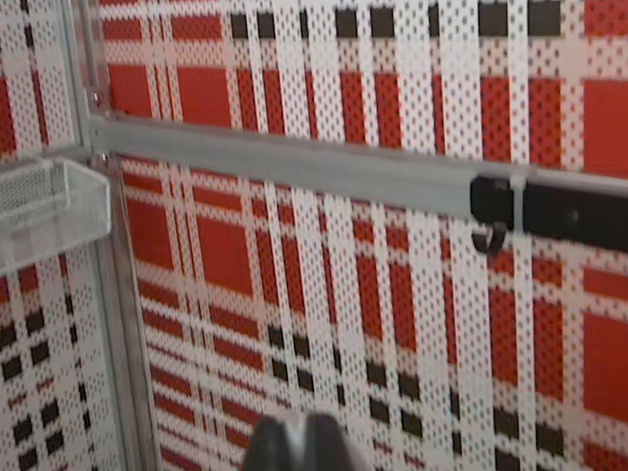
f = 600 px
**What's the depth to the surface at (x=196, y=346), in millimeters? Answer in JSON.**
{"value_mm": 687}

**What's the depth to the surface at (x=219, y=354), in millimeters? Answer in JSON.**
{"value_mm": 670}

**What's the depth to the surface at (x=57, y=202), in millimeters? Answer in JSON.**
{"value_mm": 537}

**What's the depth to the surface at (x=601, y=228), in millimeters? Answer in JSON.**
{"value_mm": 334}

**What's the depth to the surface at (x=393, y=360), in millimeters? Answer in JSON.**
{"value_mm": 525}

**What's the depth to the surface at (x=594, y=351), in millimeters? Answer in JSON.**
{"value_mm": 413}

